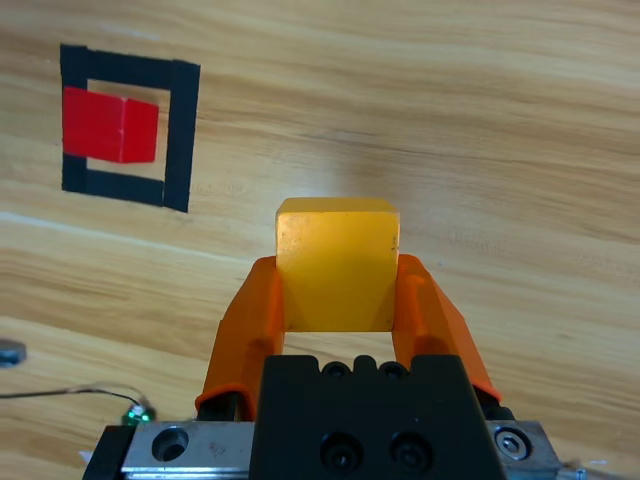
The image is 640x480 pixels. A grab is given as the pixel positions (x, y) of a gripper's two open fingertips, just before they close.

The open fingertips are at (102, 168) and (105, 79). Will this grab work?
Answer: Yes

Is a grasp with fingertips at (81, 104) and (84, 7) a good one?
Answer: No

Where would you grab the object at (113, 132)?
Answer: [[87, 170], [157, 81]]

